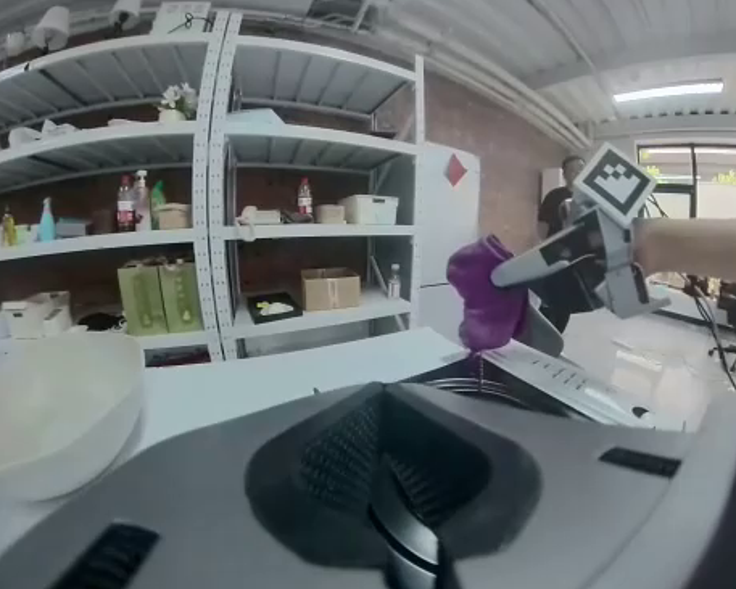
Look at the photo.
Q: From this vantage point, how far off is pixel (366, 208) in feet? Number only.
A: 3.8
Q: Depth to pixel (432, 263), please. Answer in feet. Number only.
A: 4.6
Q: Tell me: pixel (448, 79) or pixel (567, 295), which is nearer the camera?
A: pixel (567, 295)
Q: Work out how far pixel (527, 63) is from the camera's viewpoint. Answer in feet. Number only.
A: 5.4
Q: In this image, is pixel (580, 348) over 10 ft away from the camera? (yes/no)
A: no
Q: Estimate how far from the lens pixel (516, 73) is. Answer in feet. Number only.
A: 6.1
